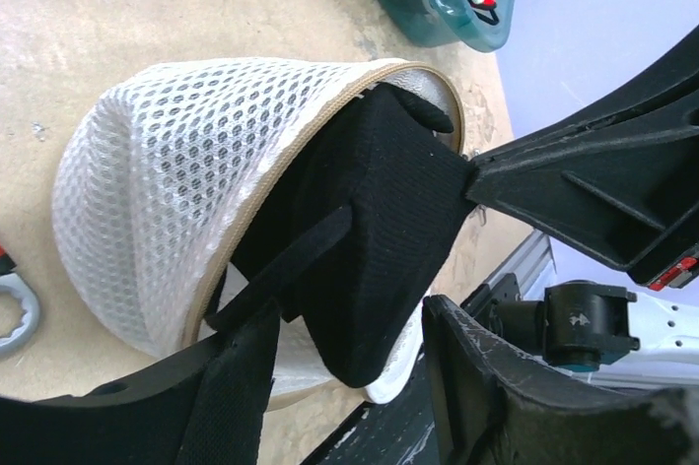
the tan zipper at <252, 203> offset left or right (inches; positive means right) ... -0.9
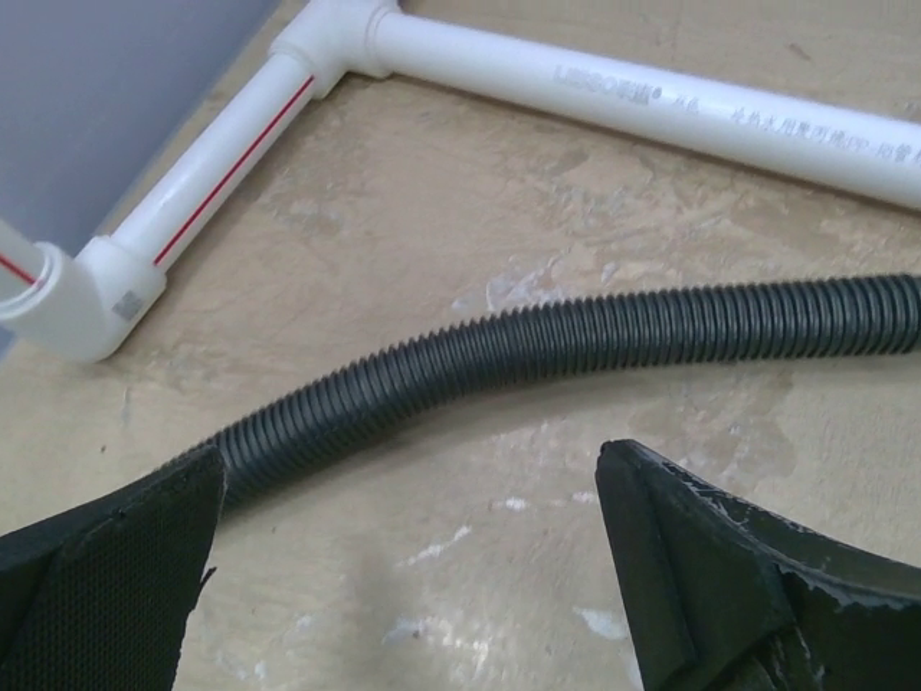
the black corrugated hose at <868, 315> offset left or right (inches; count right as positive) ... 5.1
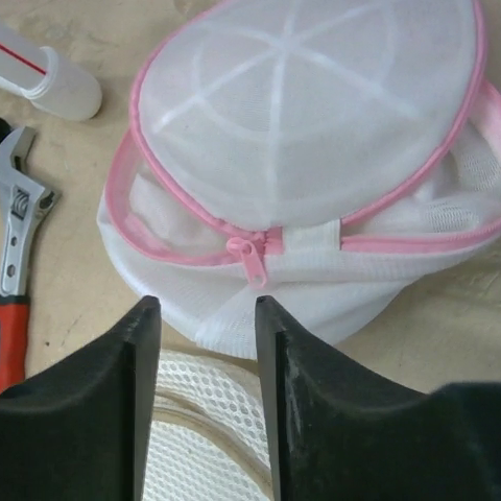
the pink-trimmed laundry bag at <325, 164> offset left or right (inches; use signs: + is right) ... 1.9
